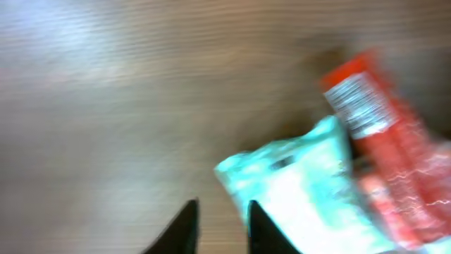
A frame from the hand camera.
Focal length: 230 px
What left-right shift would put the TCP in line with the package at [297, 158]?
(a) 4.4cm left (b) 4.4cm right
b
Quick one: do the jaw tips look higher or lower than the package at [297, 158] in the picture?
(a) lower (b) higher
a
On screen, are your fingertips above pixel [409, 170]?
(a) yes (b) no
b
